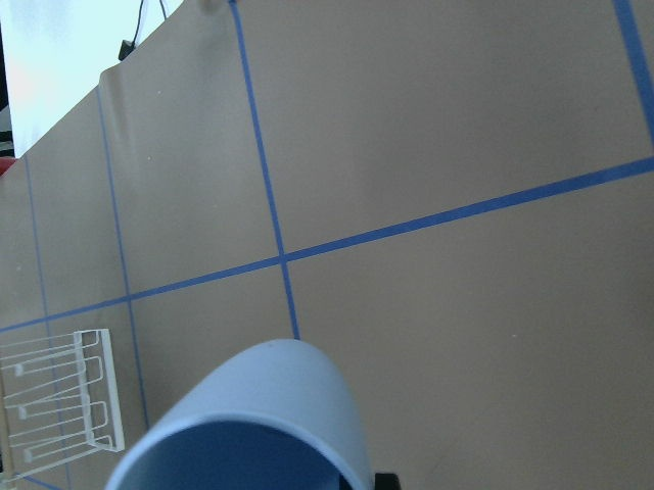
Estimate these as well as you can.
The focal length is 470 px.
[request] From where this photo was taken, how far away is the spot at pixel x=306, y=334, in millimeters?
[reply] 561 millimeters from the camera.
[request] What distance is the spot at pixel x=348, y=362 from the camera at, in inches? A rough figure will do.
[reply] 21 inches or so.
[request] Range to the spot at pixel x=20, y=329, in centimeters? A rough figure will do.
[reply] Looks like 120 centimeters.
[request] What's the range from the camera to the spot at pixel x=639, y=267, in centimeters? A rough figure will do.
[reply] Depth: 34 centimeters.
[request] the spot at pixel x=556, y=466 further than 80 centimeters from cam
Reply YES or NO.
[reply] NO
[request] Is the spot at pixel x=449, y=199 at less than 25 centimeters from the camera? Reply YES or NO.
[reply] NO
